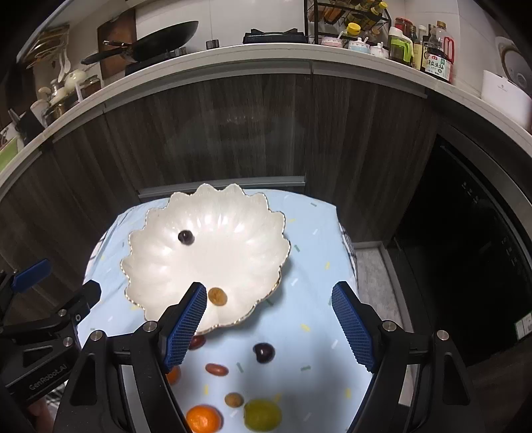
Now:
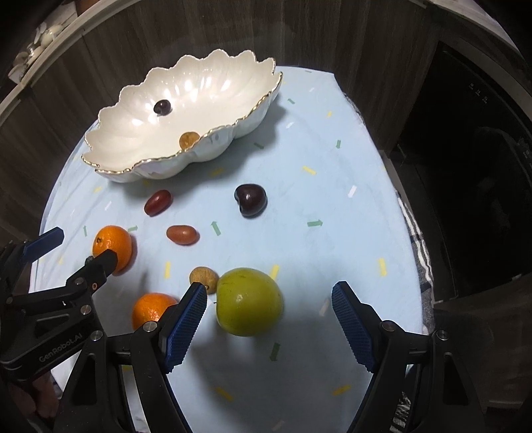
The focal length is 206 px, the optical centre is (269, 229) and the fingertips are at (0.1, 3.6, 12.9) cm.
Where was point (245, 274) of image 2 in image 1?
[259, 405]
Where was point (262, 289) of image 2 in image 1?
[270, 412]
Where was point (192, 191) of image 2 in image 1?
[221, 336]
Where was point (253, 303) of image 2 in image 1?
[265, 419]
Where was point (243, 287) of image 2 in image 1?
[259, 413]
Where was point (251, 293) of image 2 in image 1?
[264, 415]
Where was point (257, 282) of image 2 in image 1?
[267, 409]
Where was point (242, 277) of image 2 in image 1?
[258, 407]
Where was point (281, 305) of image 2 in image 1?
[282, 415]
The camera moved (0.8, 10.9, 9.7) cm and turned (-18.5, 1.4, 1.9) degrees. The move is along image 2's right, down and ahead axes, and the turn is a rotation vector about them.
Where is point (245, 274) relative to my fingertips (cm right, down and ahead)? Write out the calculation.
Same point in image 1: (259, 405)
Lens distortion: too large to triangulate
Depth by eye ≈ 12.9 cm
Right of the camera = (x − centre x) × depth ÷ focal length = (245 − 269) × 12.9 ÷ 206 = -1.5 cm
Down from the camera = (y − centre y) × depth ÷ focal length = (274 − 229) × 12.9 ÷ 206 = 2.8 cm
Offset = (right, down, depth) − fingertips = (-1.5, 2.8, 12.9) − (0.1, 3.6, 12.9) = (-1.6, -0.8, 0.0) cm
Between the fingers? yes
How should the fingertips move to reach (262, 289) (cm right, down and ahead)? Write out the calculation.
Same point in image 1: (270, 412)
Lens distortion: too large to triangulate
Depth by eye ≈ 12.4 cm
Right of the camera = (x − centre x) × depth ÷ focal length = (262 − 269) × 12.4 ÷ 206 = -0.4 cm
Down from the camera = (y − centre y) × depth ÷ focal length = (289 − 229) × 12.4 ÷ 206 = 3.6 cm
Offset = (right, down, depth) − fingertips = (-0.4, 3.6, 12.4) − (0.1, 3.6, 12.9) = (-0.5, 0.0, -0.5) cm
Between the fingers? yes
